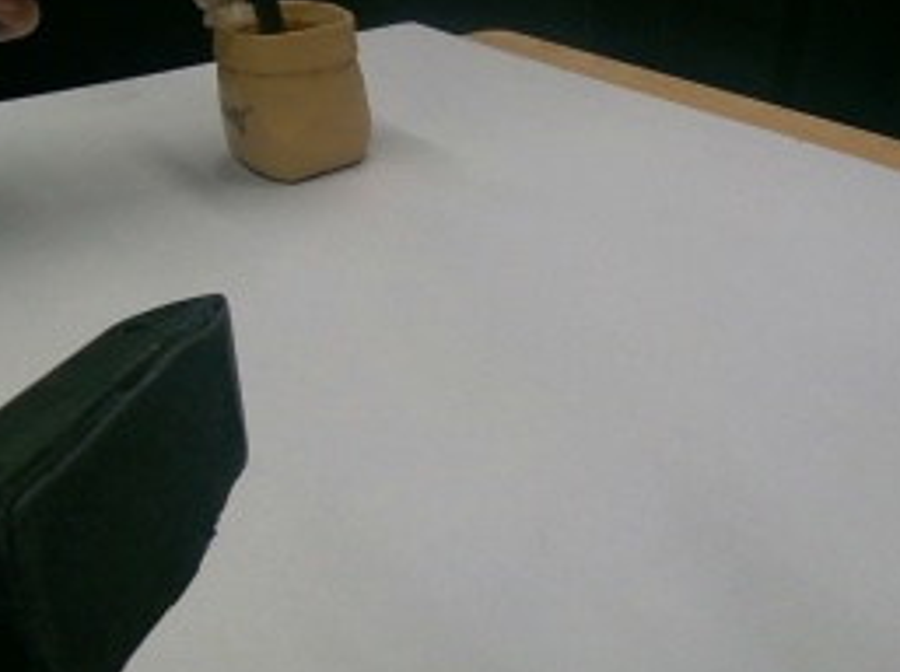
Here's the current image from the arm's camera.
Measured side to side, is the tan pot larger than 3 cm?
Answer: Yes
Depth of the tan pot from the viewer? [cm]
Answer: 37.7
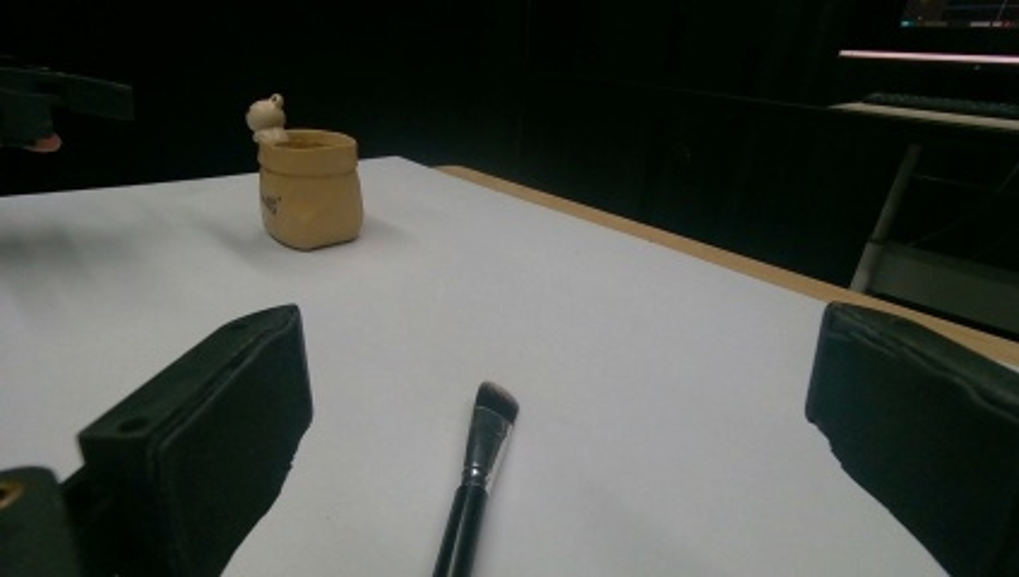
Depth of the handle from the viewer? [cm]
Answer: 18.2
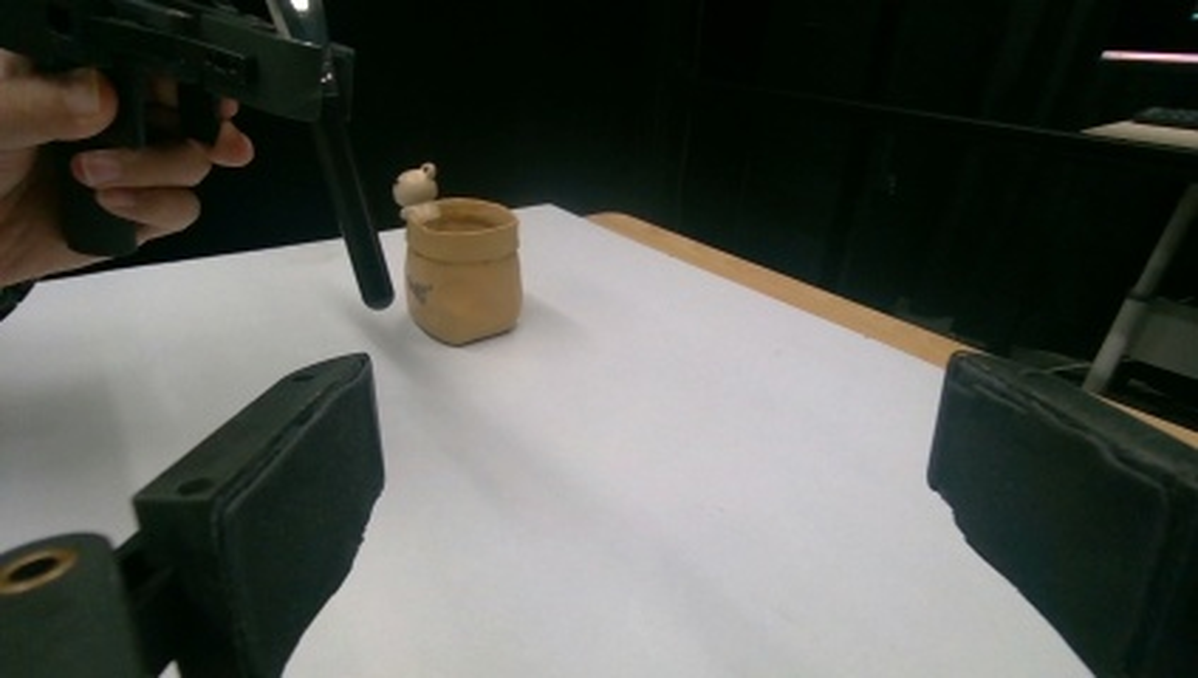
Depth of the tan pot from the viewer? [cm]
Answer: 39.1
